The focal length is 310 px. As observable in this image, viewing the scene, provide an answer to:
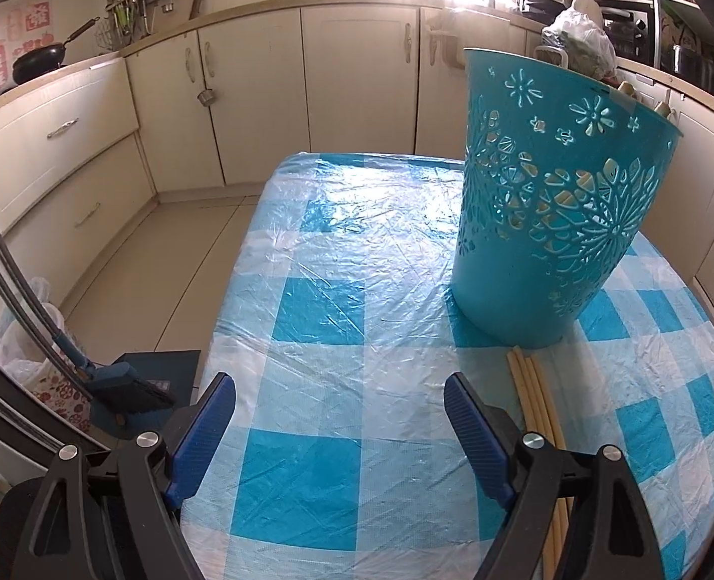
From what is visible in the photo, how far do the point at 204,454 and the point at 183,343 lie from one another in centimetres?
72.3

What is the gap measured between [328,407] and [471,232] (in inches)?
4.85

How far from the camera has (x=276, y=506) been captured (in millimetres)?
109

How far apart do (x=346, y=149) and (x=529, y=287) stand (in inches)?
40.15

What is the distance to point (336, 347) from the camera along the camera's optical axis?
0.177 metres

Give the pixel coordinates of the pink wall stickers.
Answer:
(14, 34)

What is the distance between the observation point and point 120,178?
0.882 m

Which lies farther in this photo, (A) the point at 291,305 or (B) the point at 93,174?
(B) the point at 93,174

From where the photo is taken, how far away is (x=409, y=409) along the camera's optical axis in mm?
150

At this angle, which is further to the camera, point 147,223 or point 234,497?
point 147,223

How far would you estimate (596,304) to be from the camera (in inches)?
8.01

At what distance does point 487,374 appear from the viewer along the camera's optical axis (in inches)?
6.46

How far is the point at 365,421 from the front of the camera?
0.144 meters

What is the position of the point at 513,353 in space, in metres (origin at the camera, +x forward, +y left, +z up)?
(0.172, -0.098, -0.039)

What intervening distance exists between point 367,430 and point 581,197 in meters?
0.145

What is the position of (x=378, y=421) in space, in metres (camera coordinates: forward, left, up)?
(0.145, -0.011, -0.066)

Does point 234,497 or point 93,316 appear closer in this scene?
point 234,497

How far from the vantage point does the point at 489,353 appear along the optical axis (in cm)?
17.5
